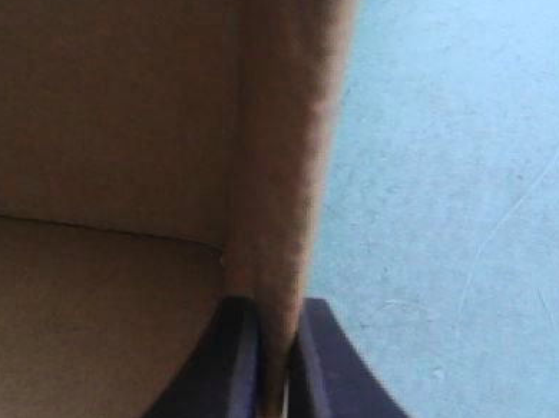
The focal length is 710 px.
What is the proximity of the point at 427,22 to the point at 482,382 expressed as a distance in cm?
18.0

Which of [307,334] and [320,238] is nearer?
[307,334]

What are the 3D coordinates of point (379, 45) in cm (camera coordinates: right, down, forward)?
(4.7, -7.7, 33.0)

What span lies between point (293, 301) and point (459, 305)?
0.160 meters

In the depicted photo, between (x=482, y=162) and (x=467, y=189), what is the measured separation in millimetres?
16

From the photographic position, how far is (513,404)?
23.3cm

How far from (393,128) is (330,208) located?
0.051 m

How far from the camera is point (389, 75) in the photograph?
319mm

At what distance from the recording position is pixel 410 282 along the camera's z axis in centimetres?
25.8

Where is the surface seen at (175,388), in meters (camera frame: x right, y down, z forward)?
(-0.013, 0.022, 0.090)

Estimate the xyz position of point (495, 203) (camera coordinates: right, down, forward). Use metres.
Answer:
(0.084, -0.002, 0.279)

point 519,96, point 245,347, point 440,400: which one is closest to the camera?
point 245,347

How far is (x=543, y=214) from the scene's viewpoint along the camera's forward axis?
10.89 inches

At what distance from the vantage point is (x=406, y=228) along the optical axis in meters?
0.271

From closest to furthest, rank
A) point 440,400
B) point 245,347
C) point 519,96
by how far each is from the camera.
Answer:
point 245,347 → point 440,400 → point 519,96

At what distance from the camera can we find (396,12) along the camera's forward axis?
13.53 inches

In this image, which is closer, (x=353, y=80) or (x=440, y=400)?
(x=440, y=400)

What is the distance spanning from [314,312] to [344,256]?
151 millimetres

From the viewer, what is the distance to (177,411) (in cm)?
8.5

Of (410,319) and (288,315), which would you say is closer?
(288,315)

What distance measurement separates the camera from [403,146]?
0.294 metres

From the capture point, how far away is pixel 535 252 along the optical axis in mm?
266

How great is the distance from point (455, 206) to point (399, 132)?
0.042m
